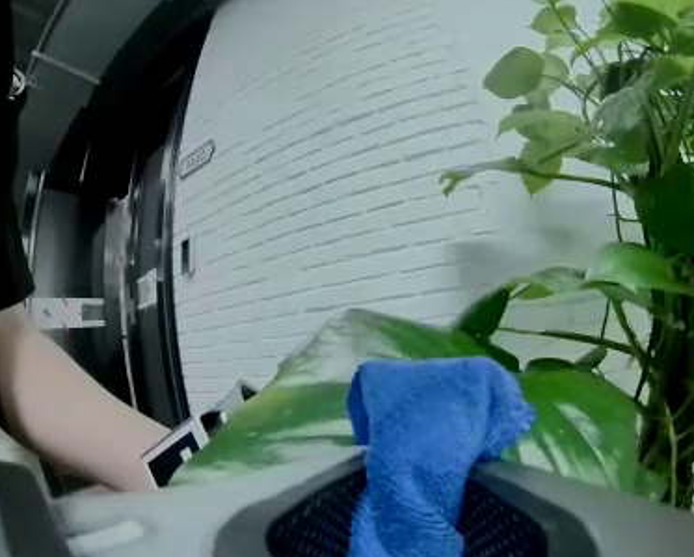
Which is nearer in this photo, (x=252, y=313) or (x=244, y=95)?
(x=252, y=313)

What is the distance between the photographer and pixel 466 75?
696 millimetres

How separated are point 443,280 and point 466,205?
20.1 centimetres

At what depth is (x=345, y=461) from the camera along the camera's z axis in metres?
0.086

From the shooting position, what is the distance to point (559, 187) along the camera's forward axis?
0.548 m

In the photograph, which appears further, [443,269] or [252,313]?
[252,313]

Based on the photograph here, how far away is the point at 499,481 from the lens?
0.062 meters

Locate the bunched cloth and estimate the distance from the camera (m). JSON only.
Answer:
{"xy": [421, 489], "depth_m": 0.071}

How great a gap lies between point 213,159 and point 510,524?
1.448 meters

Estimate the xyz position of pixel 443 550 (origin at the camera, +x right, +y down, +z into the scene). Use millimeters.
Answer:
(26, 86, 61)

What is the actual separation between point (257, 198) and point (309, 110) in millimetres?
358

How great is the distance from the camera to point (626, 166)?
14.2 centimetres

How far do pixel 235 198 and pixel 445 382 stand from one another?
1164 mm

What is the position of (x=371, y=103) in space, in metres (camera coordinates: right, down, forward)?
(0.056, -0.558, 0.838)

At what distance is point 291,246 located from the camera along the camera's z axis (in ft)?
3.055

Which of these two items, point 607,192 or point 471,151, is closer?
point 607,192

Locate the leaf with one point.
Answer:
[587, 414]

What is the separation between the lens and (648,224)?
0.168 m

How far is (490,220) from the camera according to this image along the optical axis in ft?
2.065
